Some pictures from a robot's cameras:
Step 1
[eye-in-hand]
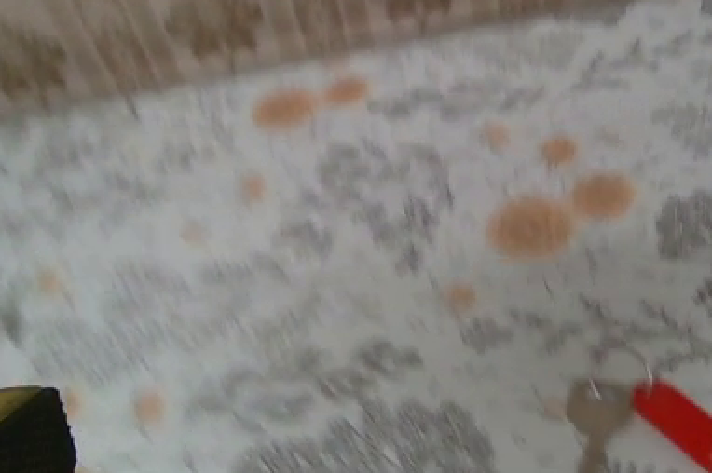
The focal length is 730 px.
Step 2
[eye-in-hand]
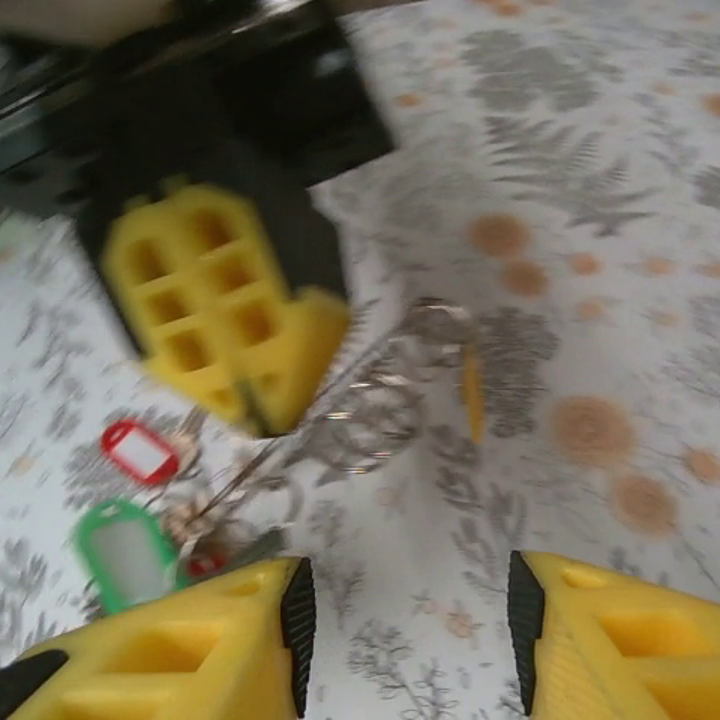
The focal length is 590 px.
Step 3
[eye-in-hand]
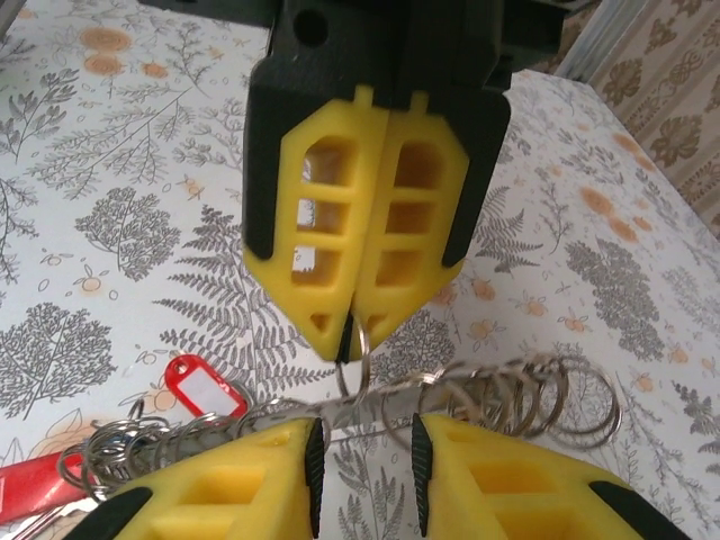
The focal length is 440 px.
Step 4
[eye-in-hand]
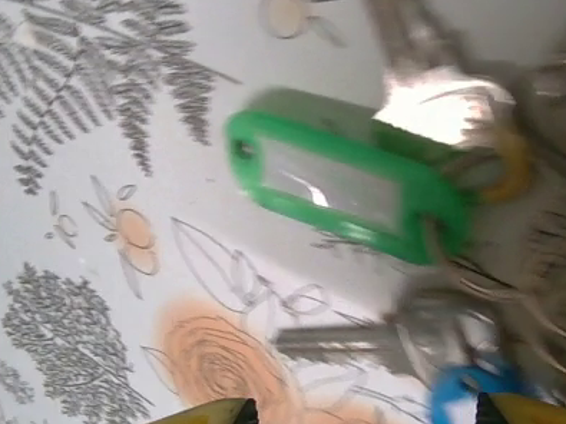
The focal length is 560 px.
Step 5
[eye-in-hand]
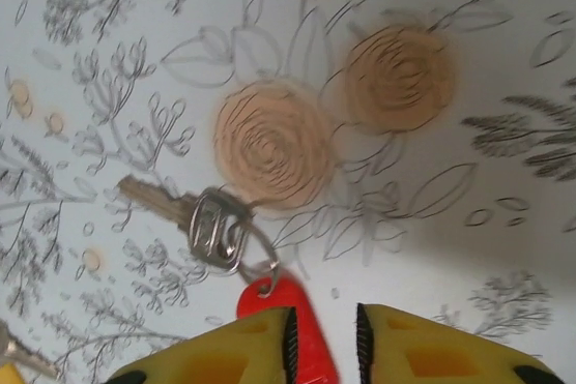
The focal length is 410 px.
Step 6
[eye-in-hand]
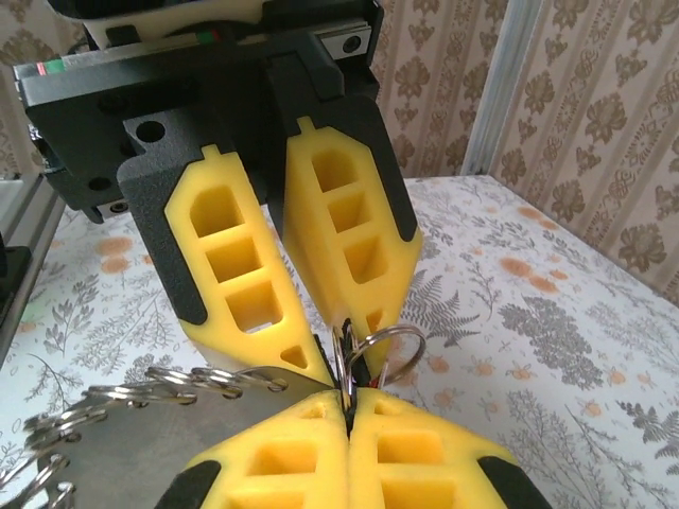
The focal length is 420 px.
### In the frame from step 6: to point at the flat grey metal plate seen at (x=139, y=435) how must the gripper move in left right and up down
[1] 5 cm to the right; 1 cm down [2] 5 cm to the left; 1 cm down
[2] 5 cm to the left; 1 cm down

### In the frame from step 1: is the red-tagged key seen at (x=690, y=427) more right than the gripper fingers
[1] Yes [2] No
[1] Yes

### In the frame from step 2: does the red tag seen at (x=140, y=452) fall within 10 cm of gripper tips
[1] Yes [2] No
[2] No

